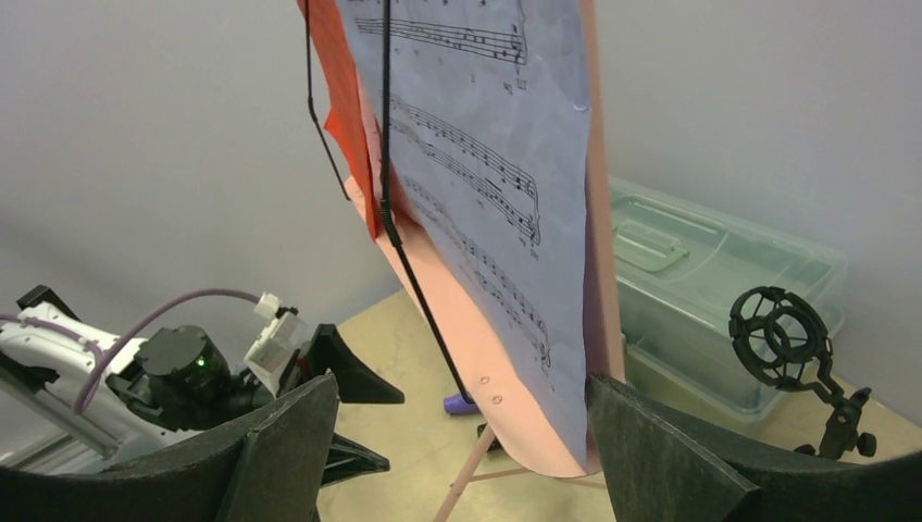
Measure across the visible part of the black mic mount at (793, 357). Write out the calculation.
True span ≈ 17.1 cm
Edge pixels: (750, 290), (852, 449)
Span in pixels = √((852 − 750)² + (449 − 290)²) = 189 px
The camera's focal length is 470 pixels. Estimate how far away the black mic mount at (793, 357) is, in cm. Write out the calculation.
Distance from the camera = focal length × true span ÷ span in pixels = 470 × 17.1 ÷ 189 = 42.5 cm
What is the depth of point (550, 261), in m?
0.142
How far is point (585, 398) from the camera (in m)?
0.149
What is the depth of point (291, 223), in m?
0.882
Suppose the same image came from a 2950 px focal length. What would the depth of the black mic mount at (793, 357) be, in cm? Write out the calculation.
Distance from the camera = focal length × true span ÷ span in pixels = 2950 × 17.1 ÷ 189 = 266.9 cm
